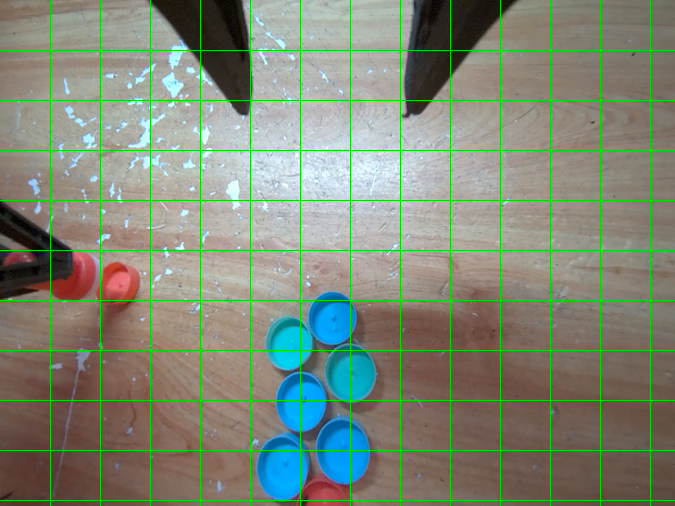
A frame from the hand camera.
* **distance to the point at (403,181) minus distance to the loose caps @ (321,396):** 1 inch.
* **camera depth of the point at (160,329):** 7 inches.
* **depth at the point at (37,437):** 7 inches.
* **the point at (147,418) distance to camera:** 6 inches.
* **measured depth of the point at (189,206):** 8 inches.
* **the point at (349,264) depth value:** 7 inches.
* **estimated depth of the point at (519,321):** 6 inches.
